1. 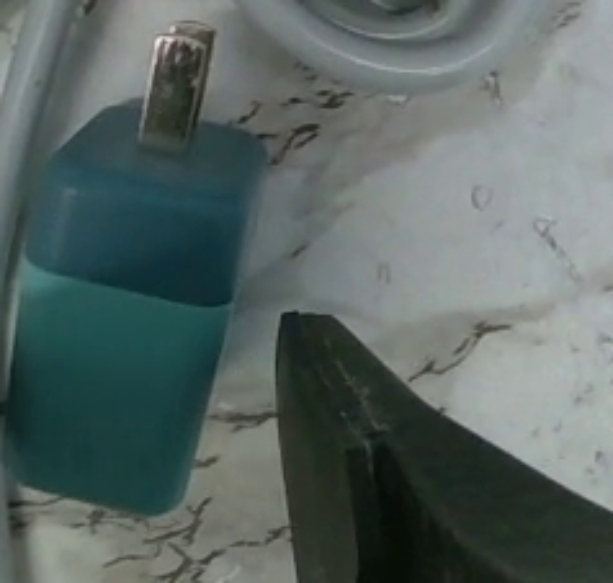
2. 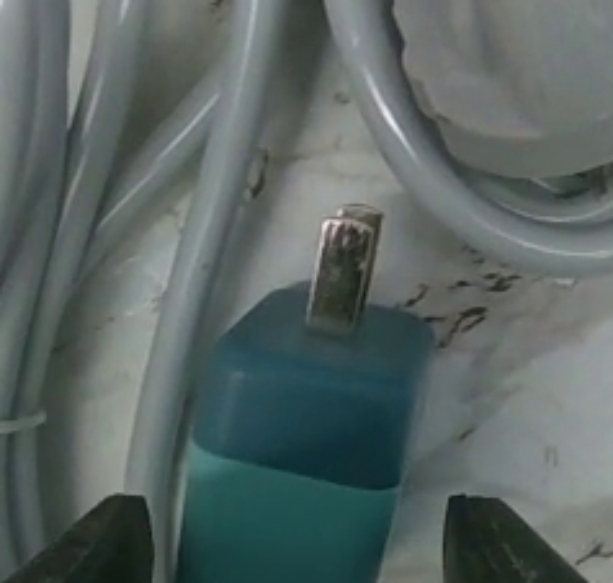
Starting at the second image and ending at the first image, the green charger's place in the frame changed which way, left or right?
left
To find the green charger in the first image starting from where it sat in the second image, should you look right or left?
left
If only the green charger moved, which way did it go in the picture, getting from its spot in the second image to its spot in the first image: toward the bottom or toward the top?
toward the top
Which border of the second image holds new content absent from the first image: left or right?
left
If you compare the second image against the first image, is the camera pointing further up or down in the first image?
down
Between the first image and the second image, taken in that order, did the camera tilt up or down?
up
